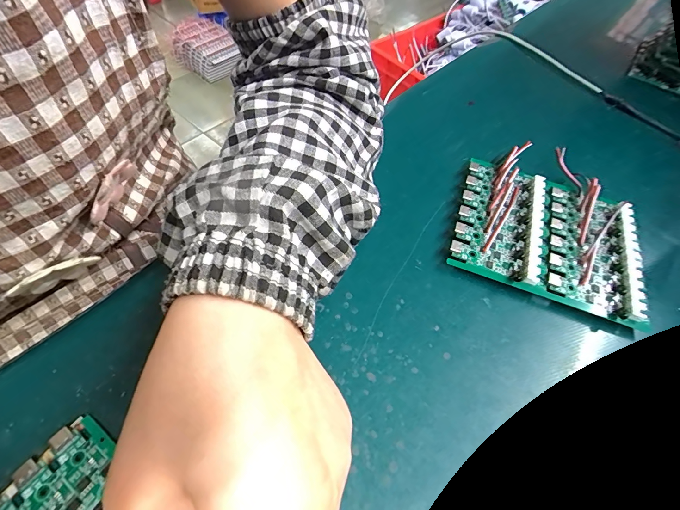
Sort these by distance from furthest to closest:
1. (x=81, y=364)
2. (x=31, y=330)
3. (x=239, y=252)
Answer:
1. (x=31, y=330)
2. (x=81, y=364)
3. (x=239, y=252)

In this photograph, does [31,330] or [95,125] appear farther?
[31,330]

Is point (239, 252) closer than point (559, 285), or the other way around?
point (239, 252)

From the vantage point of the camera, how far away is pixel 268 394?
115 mm

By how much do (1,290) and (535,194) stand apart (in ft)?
1.053

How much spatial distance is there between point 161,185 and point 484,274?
0.227 meters

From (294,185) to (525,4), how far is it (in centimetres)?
131.1

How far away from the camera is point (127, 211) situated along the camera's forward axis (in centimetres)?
21.3

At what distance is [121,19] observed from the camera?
5.82 inches

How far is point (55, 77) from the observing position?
0.408 feet

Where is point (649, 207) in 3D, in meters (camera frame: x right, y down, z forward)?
(0.271, -0.041, 0.297)

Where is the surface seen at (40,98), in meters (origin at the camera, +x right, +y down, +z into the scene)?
(-0.109, -0.057, 0.123)

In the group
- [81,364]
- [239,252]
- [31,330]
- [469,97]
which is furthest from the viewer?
[469,97]

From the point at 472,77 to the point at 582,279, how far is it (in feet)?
0.732

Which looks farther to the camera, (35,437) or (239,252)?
(35,437)

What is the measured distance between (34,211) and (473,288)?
23.3cm

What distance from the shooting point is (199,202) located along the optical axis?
0.149 metres

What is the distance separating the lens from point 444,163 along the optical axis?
0.277 meters

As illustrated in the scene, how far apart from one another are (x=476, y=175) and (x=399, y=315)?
0.129 m

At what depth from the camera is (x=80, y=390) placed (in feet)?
0.564

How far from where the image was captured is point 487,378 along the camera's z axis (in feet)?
0.623

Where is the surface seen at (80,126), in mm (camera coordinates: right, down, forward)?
(-108, -53, 141)

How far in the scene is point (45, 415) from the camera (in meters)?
0.165
